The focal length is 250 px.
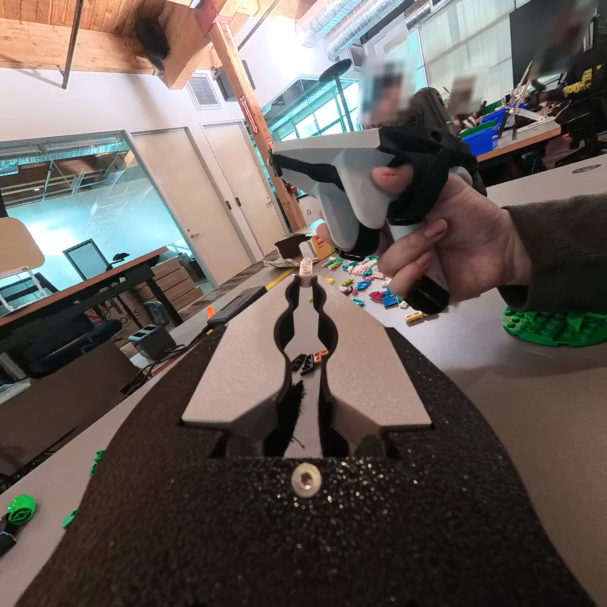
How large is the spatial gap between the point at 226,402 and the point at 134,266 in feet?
5.82

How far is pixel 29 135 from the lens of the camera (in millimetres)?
2718

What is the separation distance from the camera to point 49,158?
9.593ft

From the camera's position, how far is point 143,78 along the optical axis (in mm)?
3545

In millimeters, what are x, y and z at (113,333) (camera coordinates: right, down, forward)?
(-1383, 215, 1853)

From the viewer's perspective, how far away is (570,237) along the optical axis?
0.17 meters

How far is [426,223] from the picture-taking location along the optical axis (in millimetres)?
179

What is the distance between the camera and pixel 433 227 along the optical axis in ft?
0.55

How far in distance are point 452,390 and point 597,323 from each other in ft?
0.62

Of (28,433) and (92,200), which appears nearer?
(28,433)

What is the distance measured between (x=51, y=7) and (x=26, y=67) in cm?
66.2

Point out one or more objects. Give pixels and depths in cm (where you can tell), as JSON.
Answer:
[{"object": "phone", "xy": [236, 307]}, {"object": "round green Lego baseplate", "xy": [554, 328], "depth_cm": 17.9}, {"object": "grey table", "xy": [493, 394], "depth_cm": 16.3}]

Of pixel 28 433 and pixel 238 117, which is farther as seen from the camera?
pixel 238 117

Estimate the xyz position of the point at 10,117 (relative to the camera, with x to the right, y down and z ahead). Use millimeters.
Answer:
(-3016, -1917, 2619)

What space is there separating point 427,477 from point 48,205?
418.7cm

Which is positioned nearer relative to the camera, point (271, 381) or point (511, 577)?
point (511, 577)

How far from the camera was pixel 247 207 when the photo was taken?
483.3cm

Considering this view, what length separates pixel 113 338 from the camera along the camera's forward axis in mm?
3255
